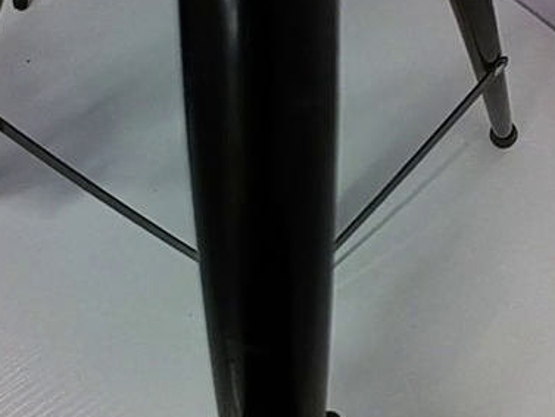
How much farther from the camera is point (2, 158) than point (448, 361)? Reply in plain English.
Estimated 4.5 centimeters.
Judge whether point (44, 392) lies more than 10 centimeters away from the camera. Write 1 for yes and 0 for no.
1
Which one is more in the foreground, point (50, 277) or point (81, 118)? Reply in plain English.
Point (50, 277) sits closer.
